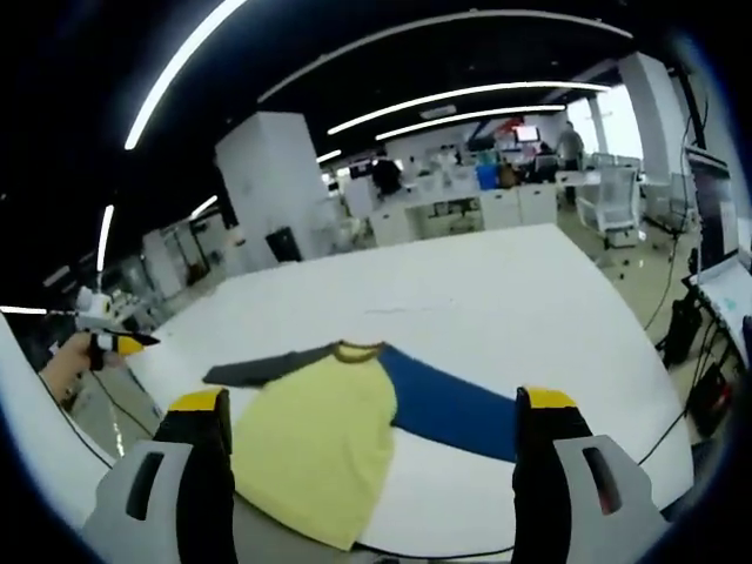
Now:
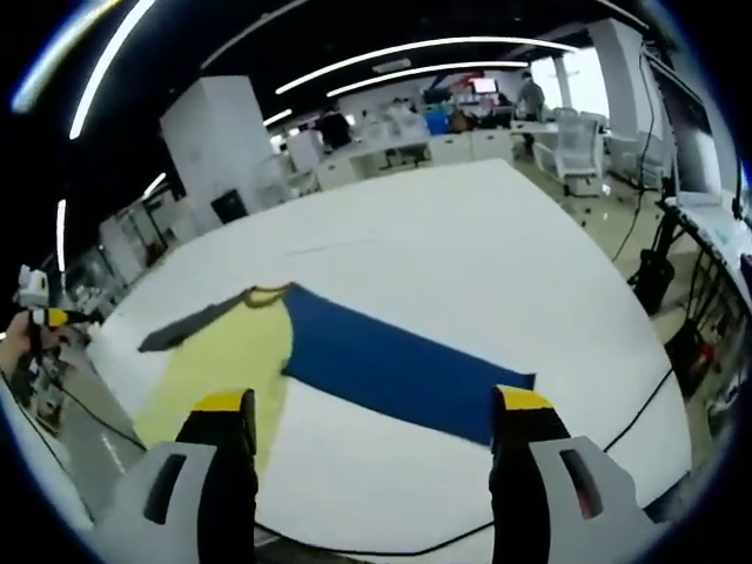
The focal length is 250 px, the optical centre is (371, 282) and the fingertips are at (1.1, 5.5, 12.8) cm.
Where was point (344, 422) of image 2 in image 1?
[450, 466]
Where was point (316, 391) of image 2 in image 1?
[424, 440]
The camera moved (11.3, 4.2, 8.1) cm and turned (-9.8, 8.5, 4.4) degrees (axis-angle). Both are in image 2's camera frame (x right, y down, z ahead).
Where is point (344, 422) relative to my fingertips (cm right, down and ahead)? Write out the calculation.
In image 1: (450, 466)
Lens distortion: too large to triangulate
Depth by eye ≈ 24.2 cm
Right of the camera ≈ -2.9 cm
Down from the camera ≈ 15.3 cm
Offset = (right, down, depth) - fingertips = (-2.9, 15.3, 24.2) - (1.1, 5.5, 12.8) = (-4.0, 9.8, 11.4) cm
Would closing now pinch that exact spot? no
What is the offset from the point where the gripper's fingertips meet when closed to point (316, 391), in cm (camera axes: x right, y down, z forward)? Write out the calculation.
In image 1: (424, 440)
Lens distortion: too large to triangulate
Depth by eye ≈ 28.4 cm
Right of the camera ≈ -6.8 cm
Down from the camera ≈ 13.6 cm
Offset = (right, down, depth) - fingertips = (-6.8, 13.6, 28.4) - (1.1, 5.5, 12.8) = (-7.9, 8.1, 15.6) cm
Would closing now pinch that exact spot? no
